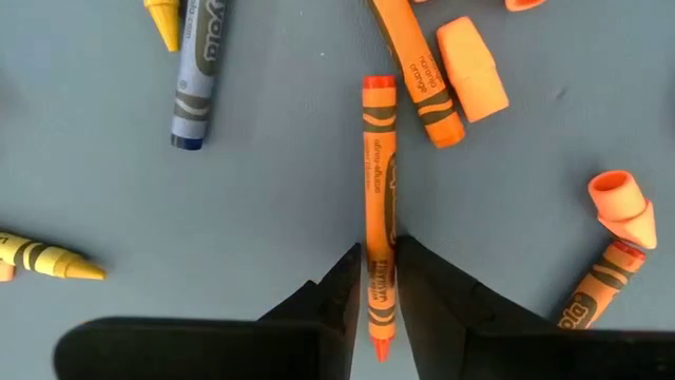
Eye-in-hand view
Prompt: Length of the straight line joining the point at (244, 51) and the point at (630, 362)? In cm, please. No need to be exact. Leave out the unit.
Response: 8

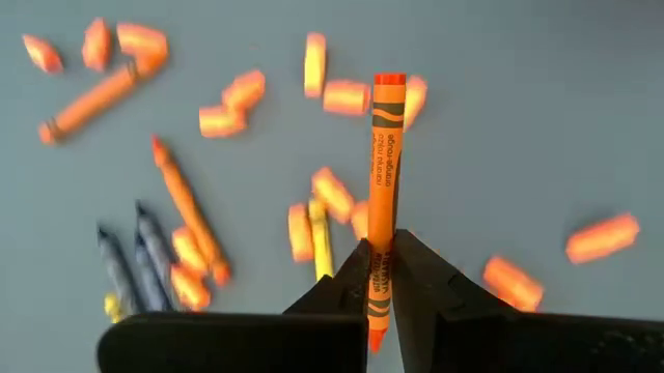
Prompt: Length of the straight line joining the point at (107, 293) and the point at (455, 296)? In cm, please. No need to be exact. Leave out the unit.
Response: 20

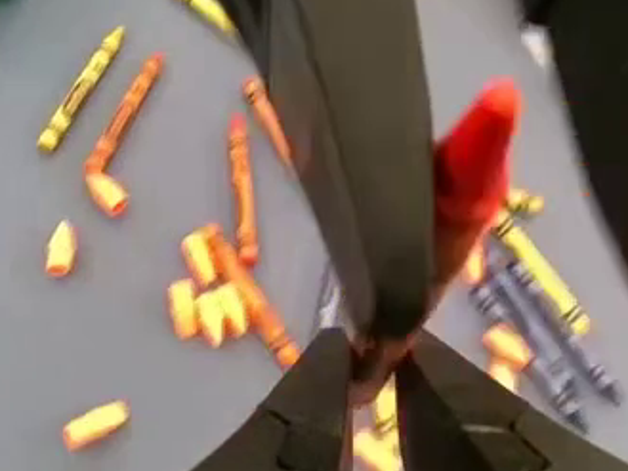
Prompt: Length of the straight line joining the point at (365, 441) and the point at (121, 313)? In cm, please. No need to be exact. Leave out the unit.
Response: 13

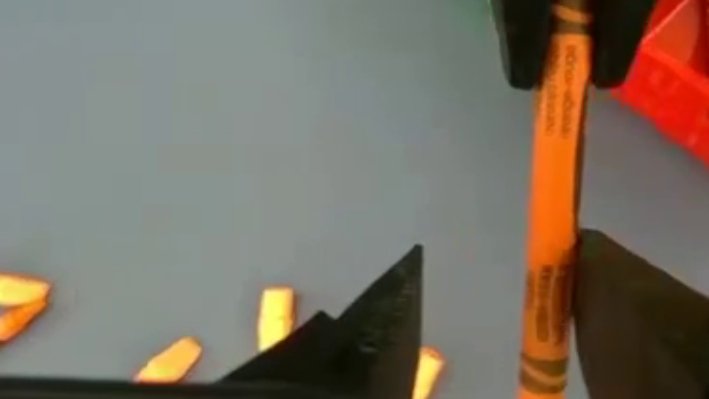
Prompt: Length of the straight line joining the point at (513, 12) and the point at (433, 307)? In cm, please. No need to be exact. Leave out the unit.
Response: 15

